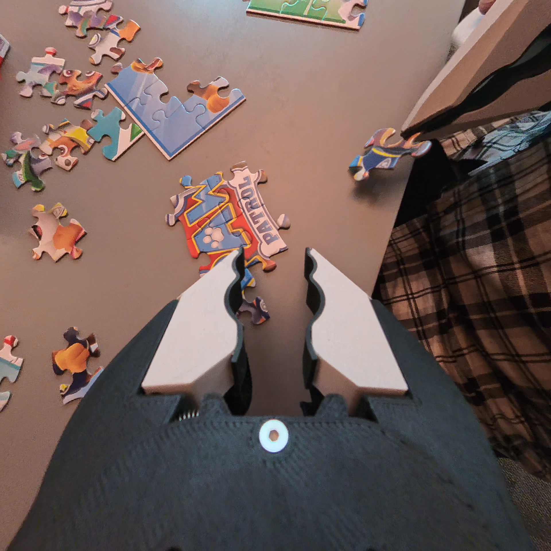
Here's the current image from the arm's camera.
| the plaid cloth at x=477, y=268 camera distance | 8 inches. |
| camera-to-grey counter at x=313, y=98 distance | 7 inches. |
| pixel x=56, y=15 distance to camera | 9 inches. |
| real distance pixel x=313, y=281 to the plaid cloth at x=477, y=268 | 7 inches. |
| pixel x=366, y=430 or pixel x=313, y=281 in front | Pixel x=366, y=430. |
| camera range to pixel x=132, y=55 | 8 inches. |
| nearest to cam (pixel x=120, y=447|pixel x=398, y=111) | Pixel x=120, y=447. |
